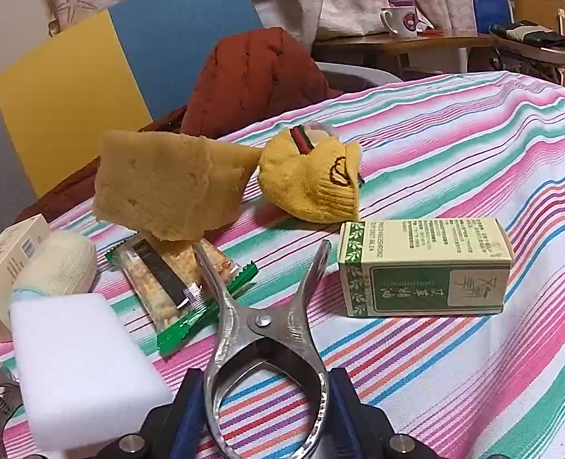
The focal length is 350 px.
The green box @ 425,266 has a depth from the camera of 12.1 cm.
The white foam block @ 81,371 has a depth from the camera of 10.6 cm.
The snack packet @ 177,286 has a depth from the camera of 16.5 cm.
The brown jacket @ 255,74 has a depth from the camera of 42.6 cm.
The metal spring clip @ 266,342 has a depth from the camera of 12.4 cm.
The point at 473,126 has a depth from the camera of 29.4 cm.
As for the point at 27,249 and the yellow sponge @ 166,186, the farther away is the point at 27,249.
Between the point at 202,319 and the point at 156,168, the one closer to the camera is the point at 202,319.
